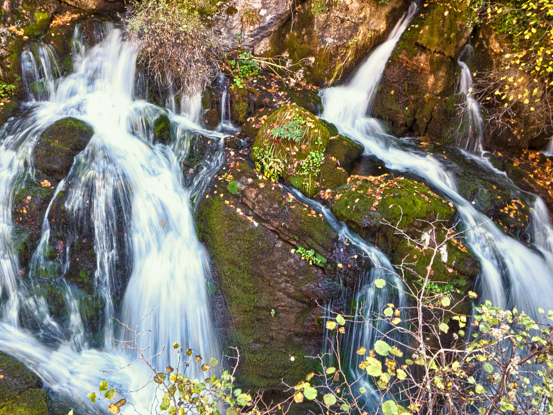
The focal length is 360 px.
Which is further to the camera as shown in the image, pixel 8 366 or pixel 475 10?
pixel 475 10

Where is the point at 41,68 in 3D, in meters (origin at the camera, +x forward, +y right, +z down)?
(6.93, -4.52, -2.68)

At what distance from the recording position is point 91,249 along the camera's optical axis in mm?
5131

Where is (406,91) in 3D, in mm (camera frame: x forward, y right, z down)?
(7269, 2673, -2383)

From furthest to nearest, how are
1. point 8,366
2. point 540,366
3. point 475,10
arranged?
point 475,10, point 540,366, point 8,366

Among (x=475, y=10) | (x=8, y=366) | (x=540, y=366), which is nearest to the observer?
(x=8, y=366)

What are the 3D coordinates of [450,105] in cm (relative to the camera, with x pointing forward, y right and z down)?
(707, 348, -203)

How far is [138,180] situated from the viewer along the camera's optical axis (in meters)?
5.73

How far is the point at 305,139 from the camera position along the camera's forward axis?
581cm

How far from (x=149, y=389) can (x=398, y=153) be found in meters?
5.67

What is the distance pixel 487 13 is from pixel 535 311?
5.46 metres

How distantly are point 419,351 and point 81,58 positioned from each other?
7.90 metres

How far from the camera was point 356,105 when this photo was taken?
7446mm

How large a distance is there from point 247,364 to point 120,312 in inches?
77.5

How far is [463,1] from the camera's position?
22.6ft

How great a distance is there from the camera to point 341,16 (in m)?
7.57

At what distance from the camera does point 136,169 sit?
5852 mm

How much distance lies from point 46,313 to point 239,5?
676cm

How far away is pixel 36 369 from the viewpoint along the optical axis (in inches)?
168

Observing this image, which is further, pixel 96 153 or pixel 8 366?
pixel 96 153

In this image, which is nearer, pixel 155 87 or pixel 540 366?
pixel 540 366

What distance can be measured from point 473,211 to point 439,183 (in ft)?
2.36

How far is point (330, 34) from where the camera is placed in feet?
25.1
